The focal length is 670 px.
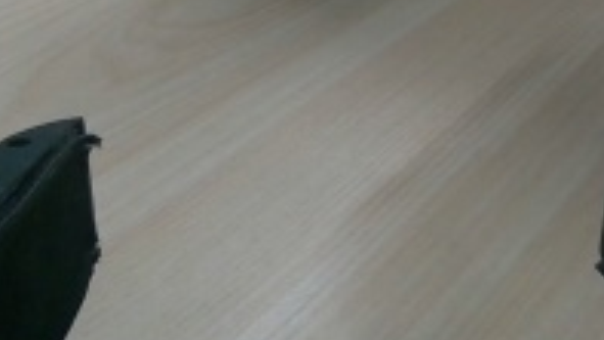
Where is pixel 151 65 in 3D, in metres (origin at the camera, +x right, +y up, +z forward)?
(-0.051, 0.035, 0.222)

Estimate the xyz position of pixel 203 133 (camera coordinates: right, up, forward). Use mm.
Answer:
(-30, 11, 201)

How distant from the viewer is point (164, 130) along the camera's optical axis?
0.201m

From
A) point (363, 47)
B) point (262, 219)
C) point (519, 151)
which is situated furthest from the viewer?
point (363, 47)

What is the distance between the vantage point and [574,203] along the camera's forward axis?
0.187 m

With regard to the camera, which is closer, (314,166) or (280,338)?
(280,338)

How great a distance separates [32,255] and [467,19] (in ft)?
0.666

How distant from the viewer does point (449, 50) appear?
233 millimetres

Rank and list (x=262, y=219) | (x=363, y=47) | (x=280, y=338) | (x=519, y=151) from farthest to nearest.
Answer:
(x=363, y=47), (x=519, y=151), (x=262, y=219), (x=280, y=338)

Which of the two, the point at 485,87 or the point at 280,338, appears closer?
the point at 280,338

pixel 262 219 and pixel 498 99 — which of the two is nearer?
pixel 262 219

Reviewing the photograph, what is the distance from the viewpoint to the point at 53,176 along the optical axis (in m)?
0.084

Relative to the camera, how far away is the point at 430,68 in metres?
0.226

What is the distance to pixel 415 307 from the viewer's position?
164 millimetres

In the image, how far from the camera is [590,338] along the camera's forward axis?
16.0cm

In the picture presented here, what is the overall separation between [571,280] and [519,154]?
1.71 inches

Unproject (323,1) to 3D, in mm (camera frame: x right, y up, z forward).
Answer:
(8, 65, 251)

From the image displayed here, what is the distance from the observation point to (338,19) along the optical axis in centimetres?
24.3

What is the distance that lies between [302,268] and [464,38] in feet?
0.378

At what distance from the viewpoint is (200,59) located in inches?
8.84

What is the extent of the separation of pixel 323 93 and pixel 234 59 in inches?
1.34

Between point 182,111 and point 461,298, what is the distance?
0.327 ft

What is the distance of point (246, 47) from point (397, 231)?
89mm
